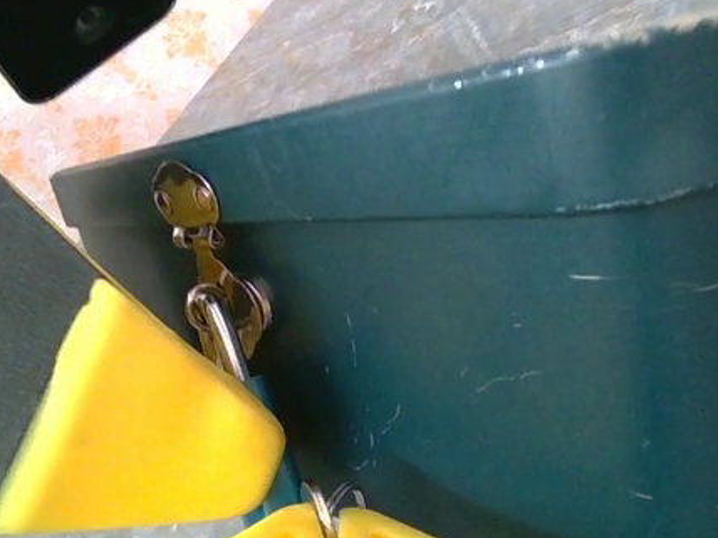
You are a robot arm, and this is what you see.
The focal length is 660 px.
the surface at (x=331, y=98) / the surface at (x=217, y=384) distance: 361 millimeters.
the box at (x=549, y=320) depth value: 72 millimeters.
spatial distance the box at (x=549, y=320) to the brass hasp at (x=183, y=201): 68 millimeters.
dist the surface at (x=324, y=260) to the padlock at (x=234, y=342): 23 millimeters.
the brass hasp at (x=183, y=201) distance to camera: 113 millimeters.
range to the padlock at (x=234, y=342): 105 millimeters.
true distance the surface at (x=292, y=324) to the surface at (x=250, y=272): 12 millimeters.
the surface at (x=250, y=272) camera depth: 111 millimeters.
